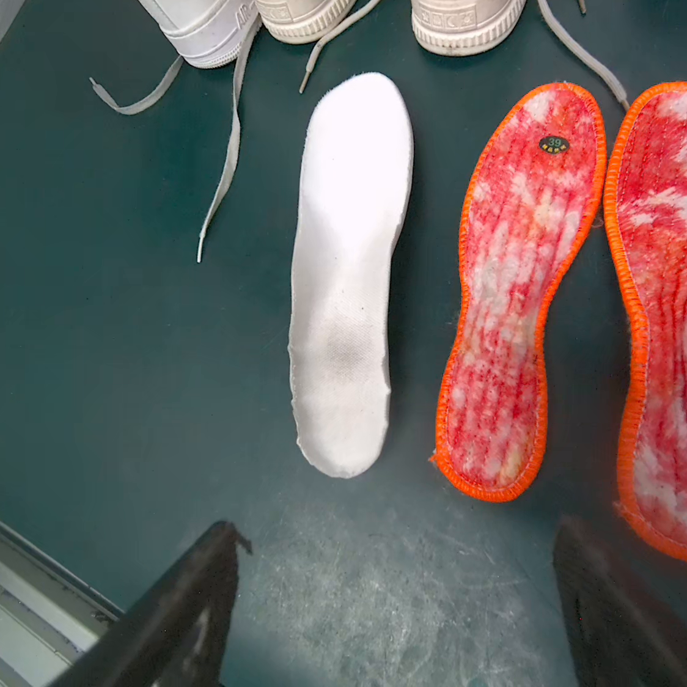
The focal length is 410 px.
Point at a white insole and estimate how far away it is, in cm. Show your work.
Pixel: (349, 272)
Endpoints: (327, 475), (366, 73)
Apparent size = √((366 - 327)² + (475 - 73)²) = 404 px
True size ≈ 25.9 cm
Distance = focal length · true size / apparent size = 410 · 25.9 / 404 = 26.3 cm
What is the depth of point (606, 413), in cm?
21.2
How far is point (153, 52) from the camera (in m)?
0.424
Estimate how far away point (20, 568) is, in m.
0.280
